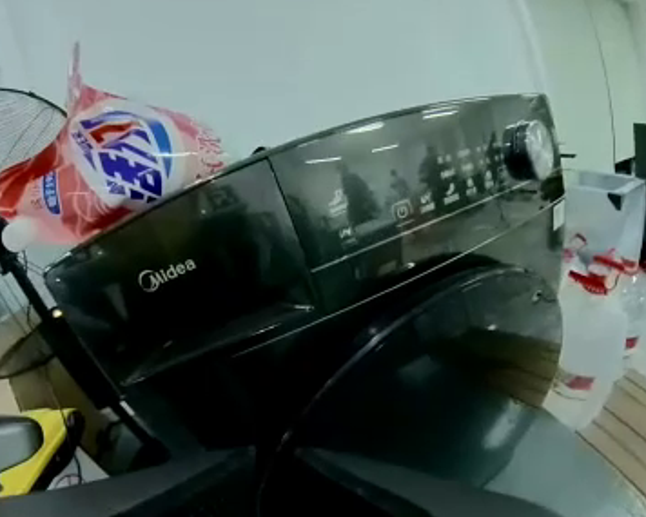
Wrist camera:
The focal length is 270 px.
| the surface at (77, 436) or the surface at (291, 298) nearer camera | the surface at (291, 298) |
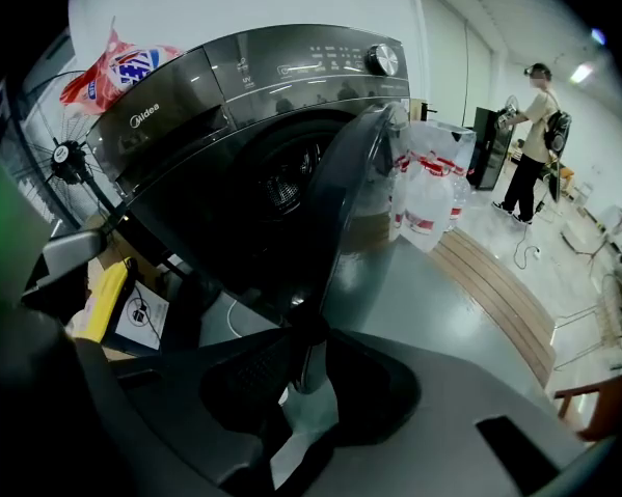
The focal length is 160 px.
| the surface at (454, 190) or the surface at (278, 128) nearer camera | the surface at (278, 128) |
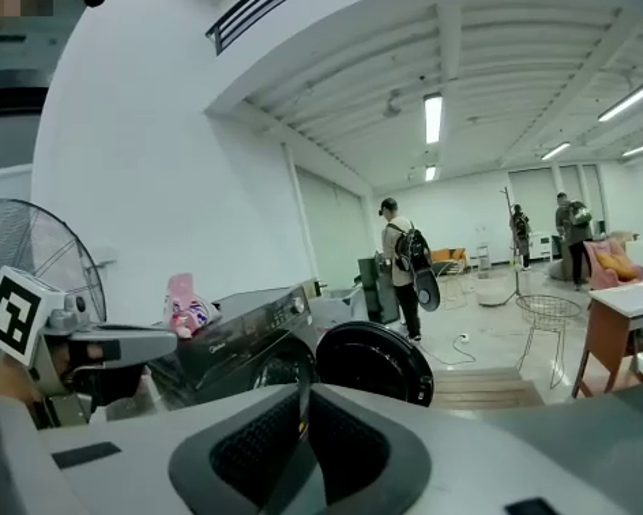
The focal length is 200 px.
| the door seen at (378, 360) or the surface at (259, 226) nearer camera | the door seen at (378, 360) |
